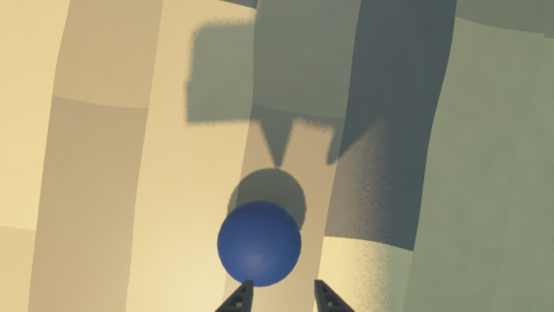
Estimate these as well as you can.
Left or right of the claw is the ball at (259, 243)?
(1) left
(2) right
1

I need to know whether pixel (35, 104) is less than 4 inches from the hand's fingertips.
(1) No
(2) Yes
1

Determine whether pixel (28, 144) or pixel (276, 68) is closer to the gripper's fingertip.
(1) pixel (28, 144)
(2) pixel (276, 68)
2

If the gripper moves 0.58 inches in the direction it points, is it still short of the ball at (259, 243), or not?
(1) Yes
(2) No
1

The ball at (259, 243): how far above or below the gripper axis, as the wrist camera sees it?
0.2 inches up.

